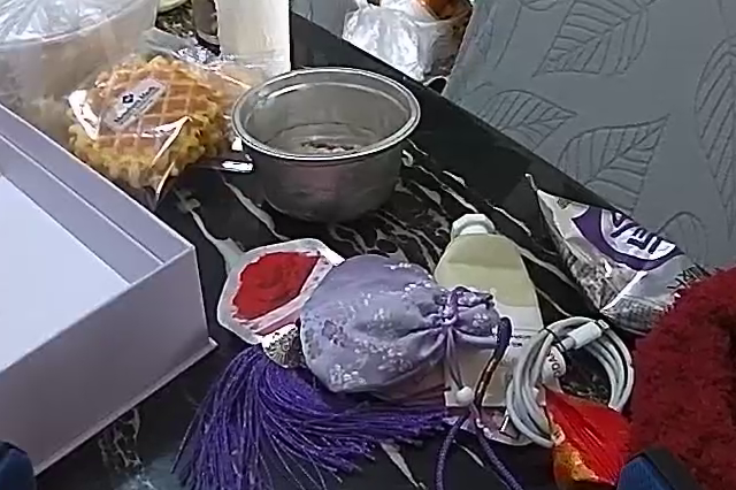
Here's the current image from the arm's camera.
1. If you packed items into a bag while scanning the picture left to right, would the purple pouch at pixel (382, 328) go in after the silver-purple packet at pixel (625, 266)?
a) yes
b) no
b)
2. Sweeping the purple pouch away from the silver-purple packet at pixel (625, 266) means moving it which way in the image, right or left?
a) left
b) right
a)
